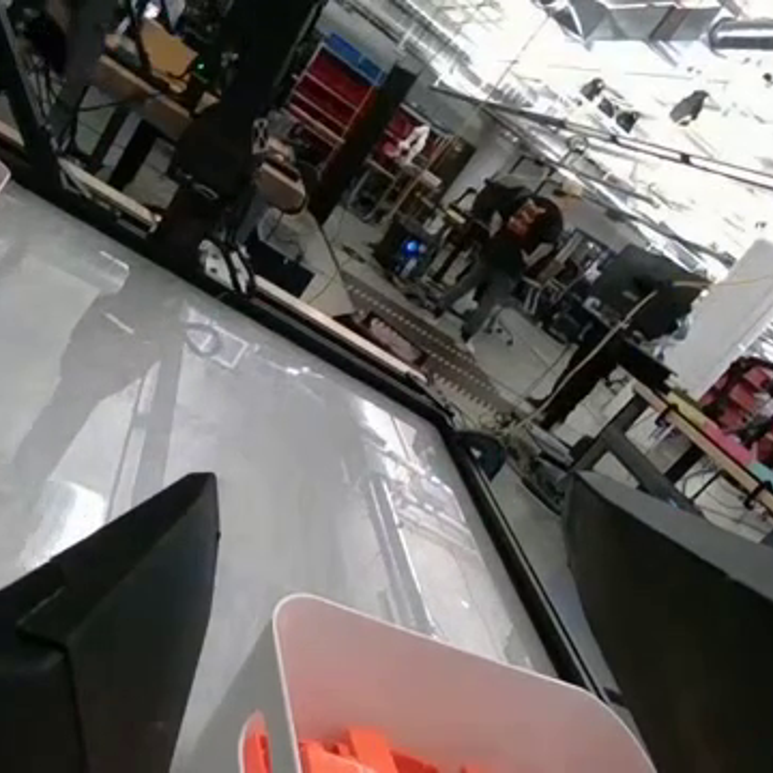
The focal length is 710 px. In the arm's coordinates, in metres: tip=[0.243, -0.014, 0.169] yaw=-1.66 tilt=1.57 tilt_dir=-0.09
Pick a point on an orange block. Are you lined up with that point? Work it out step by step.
Orange block: pixel (370, 744)
Where the gripper would land, going straight down: below the image
Error right in the image ≈ 0.116 m
Error up in the image ≈ 0.131 m
Image right, in the arm's axes = (cos(yaw), sin(yaw)) = (cos(-1.66), sin(-1.66)) = (-0.089, -0.996)
Image up, in the arm's axes = (-sin(yaw), cos(yaw)) = (0.996, -0.089)
Move = error right × image right + error up × image up = 0.116 × (-0.089, -0.996) + 0.131 × (0.996, -0.089) = (0.120, -0.127) m
New position = tip + move = (0.243, -0.014) + (0.120, -0.127) = (0.363, -0.141) m
Length of the move = √(0.120² + (-0.127)²) = 0.175 m
Lined up (within 0.02 m)? 0.175 ≥ 0.02, so no
